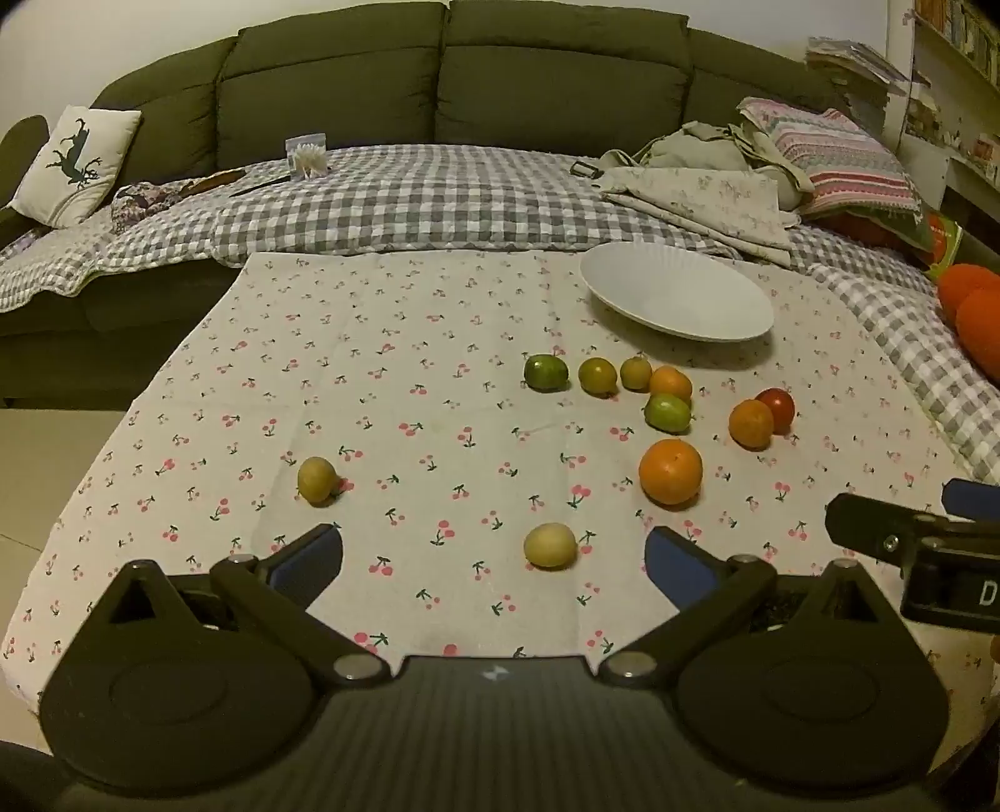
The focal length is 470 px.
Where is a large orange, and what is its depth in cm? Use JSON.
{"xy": [672, 463], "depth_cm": 27.2}
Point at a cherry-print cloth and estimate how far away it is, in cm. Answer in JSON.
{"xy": [383, 365], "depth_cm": 39.5}
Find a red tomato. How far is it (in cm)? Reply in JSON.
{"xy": [779, 401], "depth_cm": 32.5}
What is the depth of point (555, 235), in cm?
56.2
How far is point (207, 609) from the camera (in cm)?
8.0
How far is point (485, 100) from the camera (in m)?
0.889
